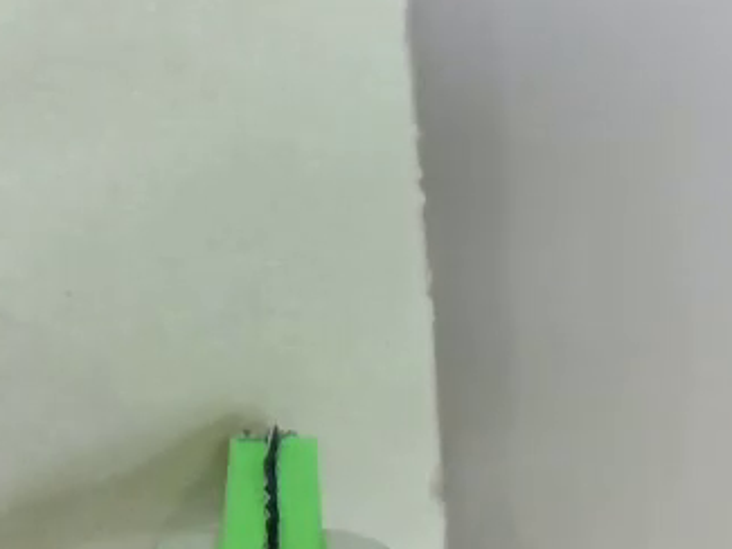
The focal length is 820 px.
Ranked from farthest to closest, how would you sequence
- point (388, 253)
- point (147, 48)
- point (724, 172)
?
1. point (724, 172)
2. point (388, 253)
3. point (147, 48)

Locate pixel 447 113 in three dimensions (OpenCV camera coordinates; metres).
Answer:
(0.021, -0.041, 0.207)

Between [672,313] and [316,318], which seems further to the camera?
[672,313]

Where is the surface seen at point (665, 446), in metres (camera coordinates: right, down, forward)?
(0.099, 0.055, 0.252)

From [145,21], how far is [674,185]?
0.163 metres

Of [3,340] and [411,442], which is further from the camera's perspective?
[411,442]

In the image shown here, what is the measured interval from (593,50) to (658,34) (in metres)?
0.020

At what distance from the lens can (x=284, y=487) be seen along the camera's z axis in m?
0.123

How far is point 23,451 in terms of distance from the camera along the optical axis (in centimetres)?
12.9

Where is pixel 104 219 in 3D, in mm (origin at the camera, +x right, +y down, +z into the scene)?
(-40, -8, 120)

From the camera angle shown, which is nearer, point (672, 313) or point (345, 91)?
point (345, 91)

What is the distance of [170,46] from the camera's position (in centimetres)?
11.4

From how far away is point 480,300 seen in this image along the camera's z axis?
0.744 ft

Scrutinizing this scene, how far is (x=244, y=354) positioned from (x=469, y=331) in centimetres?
10.7

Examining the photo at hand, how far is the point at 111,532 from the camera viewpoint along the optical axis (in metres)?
0.140

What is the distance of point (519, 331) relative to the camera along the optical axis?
23.2 cm

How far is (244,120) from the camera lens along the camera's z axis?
12.1 cm

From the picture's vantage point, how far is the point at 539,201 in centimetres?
21.8

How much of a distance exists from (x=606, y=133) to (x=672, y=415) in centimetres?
9.5

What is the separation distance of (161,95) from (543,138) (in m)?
0.124

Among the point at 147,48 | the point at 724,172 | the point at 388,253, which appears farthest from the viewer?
the point at 724,172

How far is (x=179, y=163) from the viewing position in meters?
0.120

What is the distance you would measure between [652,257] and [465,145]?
6.6 cm
